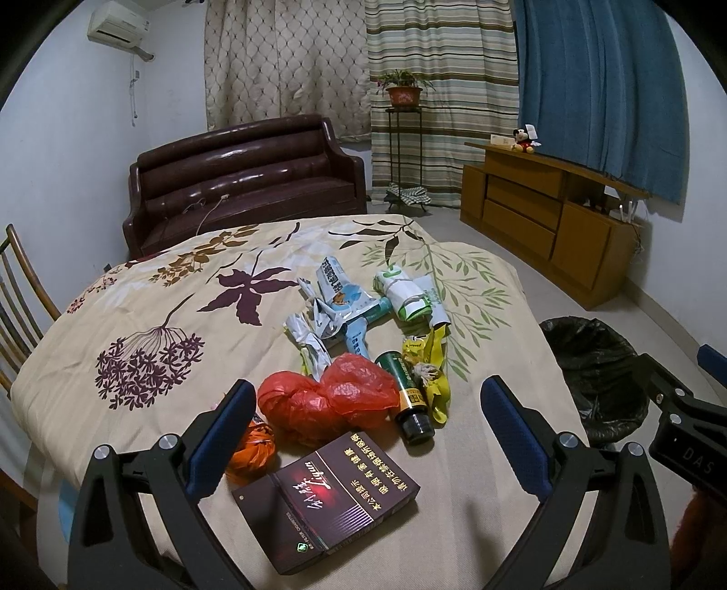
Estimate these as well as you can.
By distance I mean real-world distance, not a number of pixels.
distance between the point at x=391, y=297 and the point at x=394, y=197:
223.6cm
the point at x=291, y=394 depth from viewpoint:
15.8cm
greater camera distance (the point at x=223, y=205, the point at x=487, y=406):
The point at x=223, y=205
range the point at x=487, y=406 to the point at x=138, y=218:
224.2cm
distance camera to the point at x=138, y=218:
141.9cm
